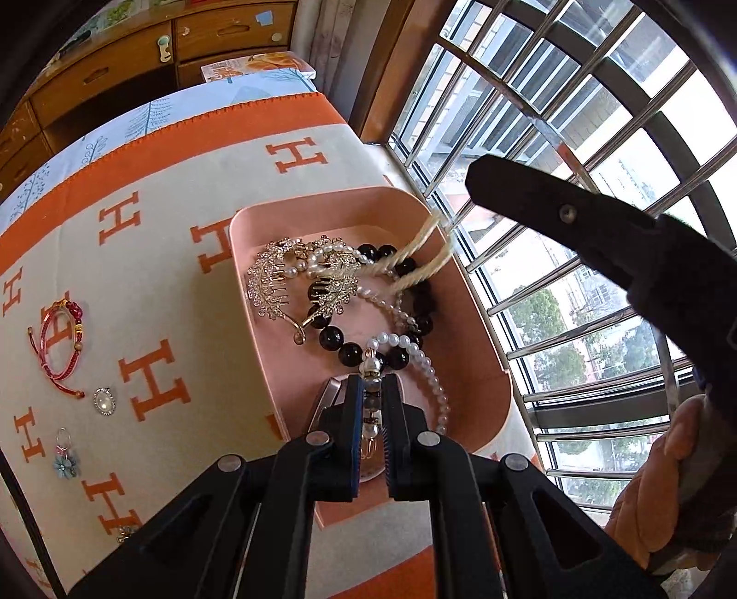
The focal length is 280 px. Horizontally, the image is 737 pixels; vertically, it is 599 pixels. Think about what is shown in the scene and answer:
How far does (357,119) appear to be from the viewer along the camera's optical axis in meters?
0.690

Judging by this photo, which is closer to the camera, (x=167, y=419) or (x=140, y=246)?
(x=167, y=419)

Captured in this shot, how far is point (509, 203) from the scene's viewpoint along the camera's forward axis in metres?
0.075

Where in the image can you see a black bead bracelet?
(350, 353)

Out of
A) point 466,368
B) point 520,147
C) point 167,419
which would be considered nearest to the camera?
point 167,419

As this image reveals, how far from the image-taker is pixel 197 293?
6.65 inches

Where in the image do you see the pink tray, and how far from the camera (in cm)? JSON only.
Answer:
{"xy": [479, 323], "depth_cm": 16.6}

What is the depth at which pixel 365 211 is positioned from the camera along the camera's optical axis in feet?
0.648

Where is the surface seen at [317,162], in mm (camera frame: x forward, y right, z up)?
(230, -45, 137)

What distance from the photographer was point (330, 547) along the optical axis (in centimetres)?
13.8

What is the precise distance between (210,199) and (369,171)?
0.145 metres

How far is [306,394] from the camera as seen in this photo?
16.5 centimetres

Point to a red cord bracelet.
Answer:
(58, 341)

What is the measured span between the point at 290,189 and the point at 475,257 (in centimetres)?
55.8

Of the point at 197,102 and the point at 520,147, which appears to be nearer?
the point at 197,102

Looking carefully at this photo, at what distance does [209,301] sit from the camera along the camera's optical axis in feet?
0.558

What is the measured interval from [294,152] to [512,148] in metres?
0.424

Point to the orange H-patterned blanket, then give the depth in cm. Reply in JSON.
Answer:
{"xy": [152, 258], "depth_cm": 16.5}

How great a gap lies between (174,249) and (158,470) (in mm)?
157

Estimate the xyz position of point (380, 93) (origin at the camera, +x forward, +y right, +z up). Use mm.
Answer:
(582, 35, 576)

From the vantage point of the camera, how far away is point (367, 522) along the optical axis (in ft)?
0.493

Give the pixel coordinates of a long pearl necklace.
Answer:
(425,262)

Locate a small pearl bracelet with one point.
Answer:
(424, 369)
